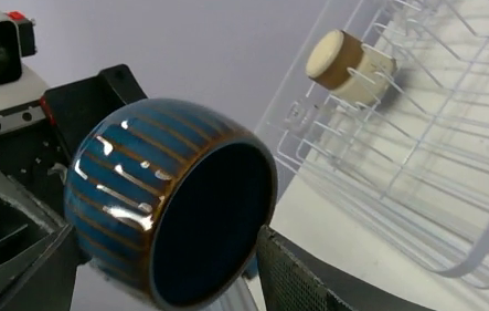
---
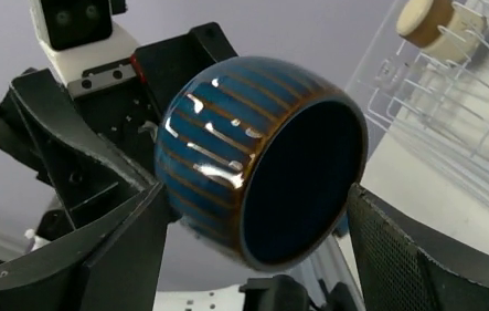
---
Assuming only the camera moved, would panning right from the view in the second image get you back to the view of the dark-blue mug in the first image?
yes
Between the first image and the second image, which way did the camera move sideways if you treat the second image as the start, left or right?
right
